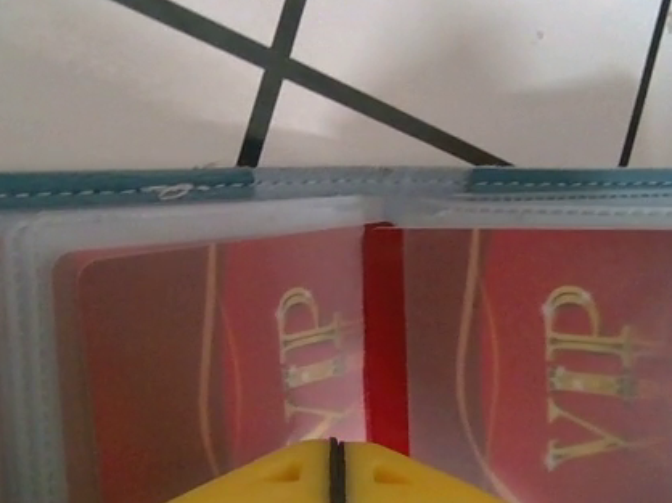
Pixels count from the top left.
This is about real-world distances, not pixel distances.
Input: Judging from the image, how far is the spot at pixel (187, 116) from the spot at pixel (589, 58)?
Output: 0.102 m
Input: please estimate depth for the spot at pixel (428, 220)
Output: 0.105 m
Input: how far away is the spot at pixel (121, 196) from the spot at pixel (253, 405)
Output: 0.038 m
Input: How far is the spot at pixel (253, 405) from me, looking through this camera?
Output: 0.096 m
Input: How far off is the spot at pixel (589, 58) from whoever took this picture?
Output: 0.153 m
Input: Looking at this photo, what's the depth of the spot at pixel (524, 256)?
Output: 0.094 m
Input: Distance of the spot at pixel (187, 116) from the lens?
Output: 0.104 m
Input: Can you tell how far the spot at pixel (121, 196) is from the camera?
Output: 0.099 m
